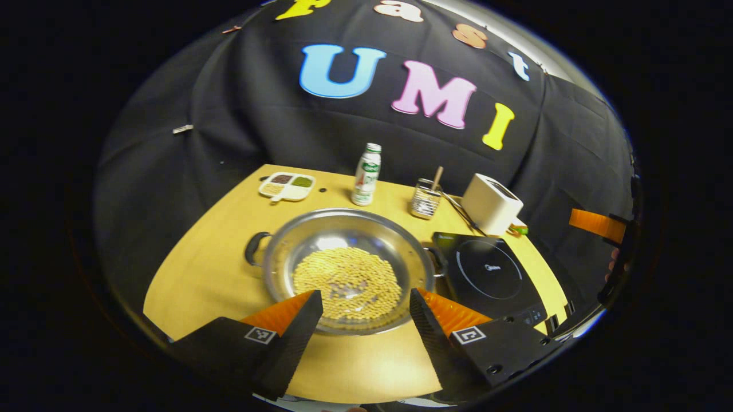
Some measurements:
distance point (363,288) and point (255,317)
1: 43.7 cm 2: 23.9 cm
2

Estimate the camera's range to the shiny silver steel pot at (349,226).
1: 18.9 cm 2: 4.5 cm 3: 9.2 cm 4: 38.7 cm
4

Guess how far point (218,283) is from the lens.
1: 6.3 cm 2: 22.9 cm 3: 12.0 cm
2

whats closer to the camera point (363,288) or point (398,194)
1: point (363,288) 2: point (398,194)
1

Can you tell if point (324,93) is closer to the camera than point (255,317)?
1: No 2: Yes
1

